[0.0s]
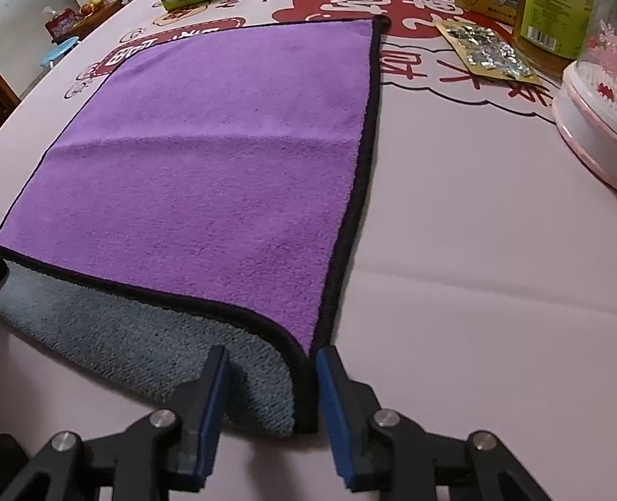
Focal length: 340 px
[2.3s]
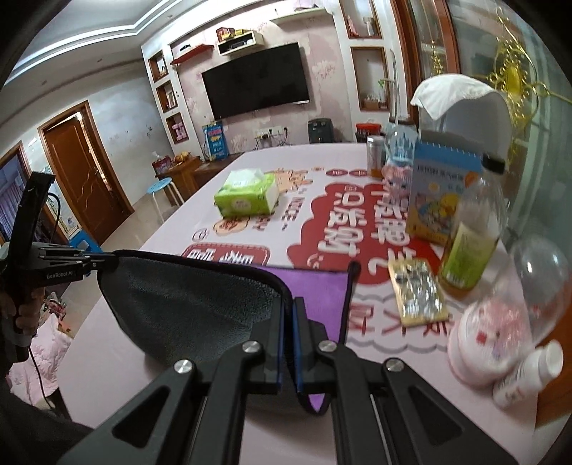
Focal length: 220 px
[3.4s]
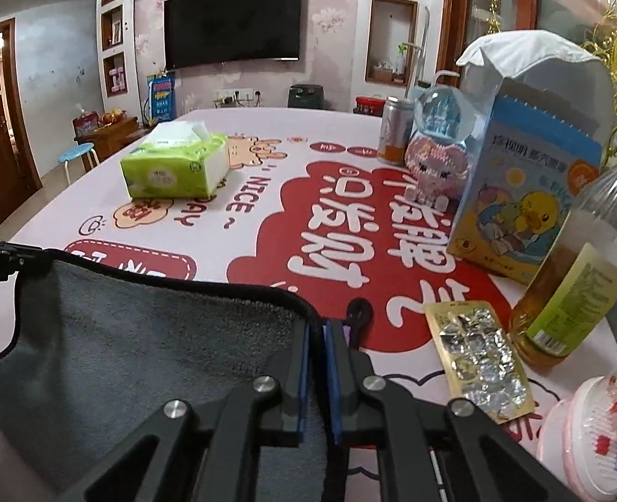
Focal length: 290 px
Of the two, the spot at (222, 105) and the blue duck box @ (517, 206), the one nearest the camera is the blue duck box @ (517, 206).
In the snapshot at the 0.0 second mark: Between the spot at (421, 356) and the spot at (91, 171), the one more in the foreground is the spot at (421, 356).
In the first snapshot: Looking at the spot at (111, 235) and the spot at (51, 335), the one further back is the spot at (111, 235).
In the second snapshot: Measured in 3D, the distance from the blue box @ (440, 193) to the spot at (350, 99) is 1.811 metres.
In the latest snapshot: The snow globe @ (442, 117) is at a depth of 0.374 metres.
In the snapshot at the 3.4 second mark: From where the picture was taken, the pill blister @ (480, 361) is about 0.178 metres away.
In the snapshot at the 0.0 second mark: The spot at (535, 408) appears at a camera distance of 0.112 metres.
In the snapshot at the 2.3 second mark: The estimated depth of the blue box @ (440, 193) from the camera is 0.278 metres.
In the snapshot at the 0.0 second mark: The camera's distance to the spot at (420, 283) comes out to 0.147 metres.
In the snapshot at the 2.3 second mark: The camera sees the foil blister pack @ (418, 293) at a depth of 0.265 metres.
